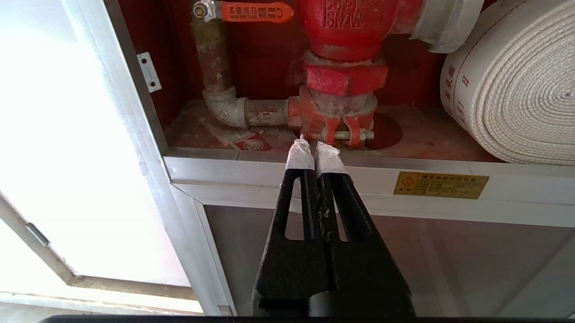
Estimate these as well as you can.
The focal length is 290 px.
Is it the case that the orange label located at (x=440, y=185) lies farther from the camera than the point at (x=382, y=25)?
Yes
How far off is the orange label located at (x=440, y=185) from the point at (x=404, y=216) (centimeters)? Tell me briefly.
6.2 centimetres
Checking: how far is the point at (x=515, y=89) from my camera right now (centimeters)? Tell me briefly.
26.3 centimetres or so.
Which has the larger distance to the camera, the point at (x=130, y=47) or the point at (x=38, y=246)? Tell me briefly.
The point at (x=38, y=246), I'd say.
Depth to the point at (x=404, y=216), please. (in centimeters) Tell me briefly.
I'd say 35.2 centimetres.
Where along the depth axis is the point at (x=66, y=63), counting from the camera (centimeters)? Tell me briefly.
The point at (x=66, y=63) sits about 52.0 centimetres away.
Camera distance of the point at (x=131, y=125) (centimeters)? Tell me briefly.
That's 31.3 centimetres.
